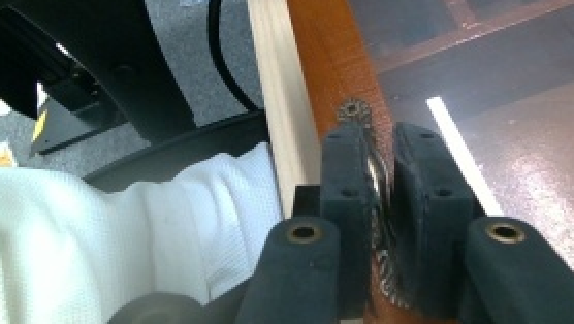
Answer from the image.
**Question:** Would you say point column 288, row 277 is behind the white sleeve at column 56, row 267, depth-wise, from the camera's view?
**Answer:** No

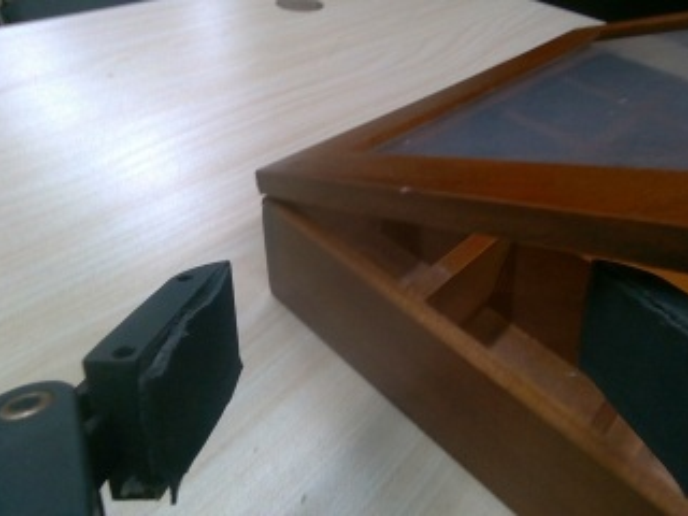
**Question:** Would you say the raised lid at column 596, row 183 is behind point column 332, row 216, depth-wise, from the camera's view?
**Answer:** No

